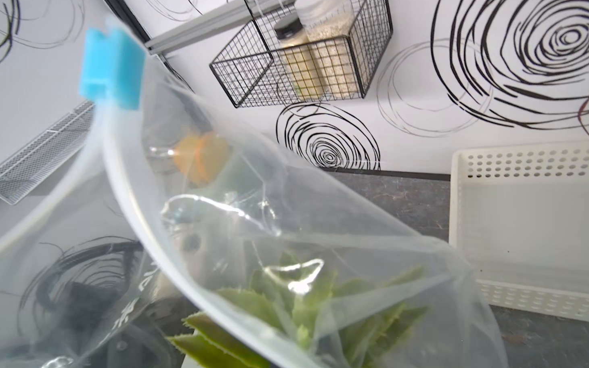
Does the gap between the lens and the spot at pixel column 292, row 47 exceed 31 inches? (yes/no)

no

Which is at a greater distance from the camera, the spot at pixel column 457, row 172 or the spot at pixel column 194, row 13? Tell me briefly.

The spot at pixel column 194, row 13, by depth.

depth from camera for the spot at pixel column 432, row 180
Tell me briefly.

Close to 23.4 inches.

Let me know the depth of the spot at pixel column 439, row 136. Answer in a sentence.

I'd say 22.2 inches.

